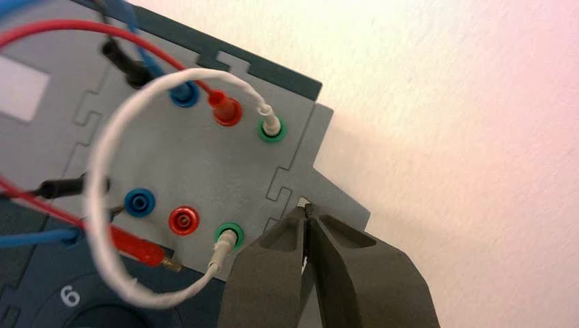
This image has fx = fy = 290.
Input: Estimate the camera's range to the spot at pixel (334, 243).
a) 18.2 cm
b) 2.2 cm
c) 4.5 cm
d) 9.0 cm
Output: d)
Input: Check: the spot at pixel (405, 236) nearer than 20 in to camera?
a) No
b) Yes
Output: b)
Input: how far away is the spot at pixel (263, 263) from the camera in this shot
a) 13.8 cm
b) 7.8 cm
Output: b)
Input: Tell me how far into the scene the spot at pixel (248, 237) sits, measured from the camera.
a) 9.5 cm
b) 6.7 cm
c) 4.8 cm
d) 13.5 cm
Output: d)
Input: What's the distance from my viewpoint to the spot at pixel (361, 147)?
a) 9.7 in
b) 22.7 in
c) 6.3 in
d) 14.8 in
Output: c)
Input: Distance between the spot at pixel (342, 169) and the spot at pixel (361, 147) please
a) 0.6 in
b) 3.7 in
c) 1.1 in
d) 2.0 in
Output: a)
